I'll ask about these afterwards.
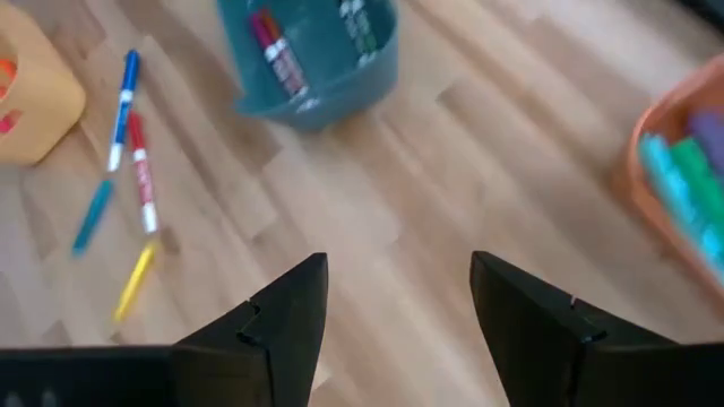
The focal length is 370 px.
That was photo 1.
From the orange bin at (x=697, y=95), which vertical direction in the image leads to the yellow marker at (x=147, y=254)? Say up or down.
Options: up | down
down
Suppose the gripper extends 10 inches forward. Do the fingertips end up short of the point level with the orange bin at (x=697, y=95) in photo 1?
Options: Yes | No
No
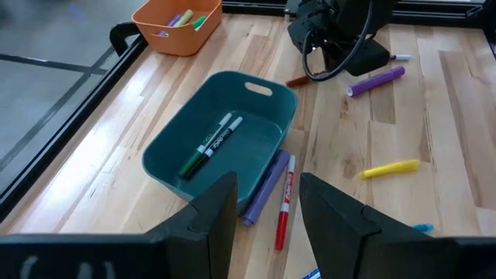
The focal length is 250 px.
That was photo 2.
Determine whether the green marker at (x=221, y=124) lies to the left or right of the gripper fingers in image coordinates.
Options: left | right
left
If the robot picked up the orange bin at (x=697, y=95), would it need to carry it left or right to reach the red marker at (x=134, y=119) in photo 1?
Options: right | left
left
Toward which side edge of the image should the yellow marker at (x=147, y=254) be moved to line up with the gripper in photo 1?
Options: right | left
right
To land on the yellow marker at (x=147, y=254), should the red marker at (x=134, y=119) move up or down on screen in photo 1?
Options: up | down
down
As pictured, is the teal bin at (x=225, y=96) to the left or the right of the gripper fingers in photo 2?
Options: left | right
left
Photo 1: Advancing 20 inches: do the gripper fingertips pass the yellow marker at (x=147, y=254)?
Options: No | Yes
Yes
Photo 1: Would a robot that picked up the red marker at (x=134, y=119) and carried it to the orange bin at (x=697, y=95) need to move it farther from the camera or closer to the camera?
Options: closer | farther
closer
